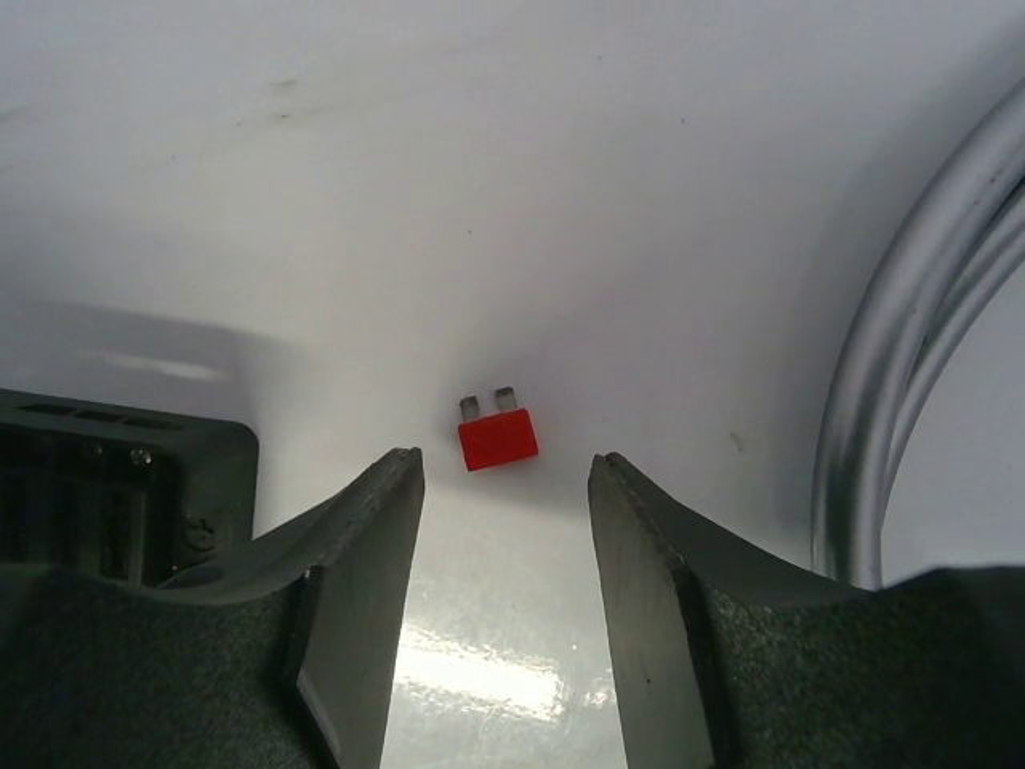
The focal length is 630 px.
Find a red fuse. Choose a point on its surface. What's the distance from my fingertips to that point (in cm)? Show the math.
Where the fingertips would meet: at (493, 465), depth ≈ 14.9 cm
Red fuse: at (500, 439), depth ≈ 16.1 cm
Ahead = object depth − fingertip depth = 16.1 − 14.9 = 1.2 cm
Right of the fingertips ≈ 0.1 cm
Down from the fingertips ≈ -0.5 cm
Total distance = √(ahead² + right² + down²) = √(1.2² + 0.1² + (-0.5)²) = 1.3 cm
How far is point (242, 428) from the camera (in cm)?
16.6
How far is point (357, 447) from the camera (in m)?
0.167
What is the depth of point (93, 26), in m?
0.157
